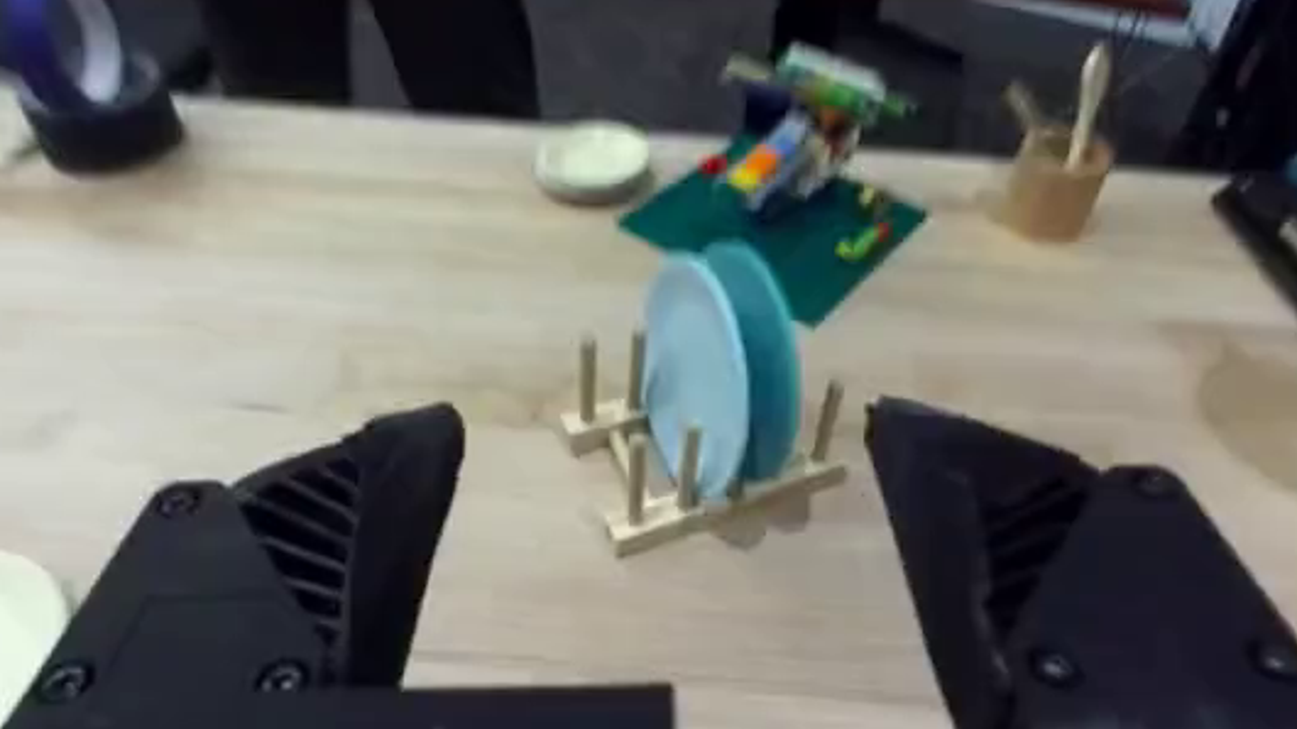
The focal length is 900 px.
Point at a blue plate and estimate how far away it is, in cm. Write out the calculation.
Position in the image: (737, 262)
Edge pixels: (740, 244), (781, 467)
Apparent span = sqrt((781 - 740)^2 + (467 - 244)^2) = 227 px
Actual span: about 10.3 cm
Distance = focal length * actual span / apparent span = 900 * 10.3 / 227 = 40.8 cm
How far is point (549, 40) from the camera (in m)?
2.944
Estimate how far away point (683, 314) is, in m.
0.428
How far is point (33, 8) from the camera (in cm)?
56.6
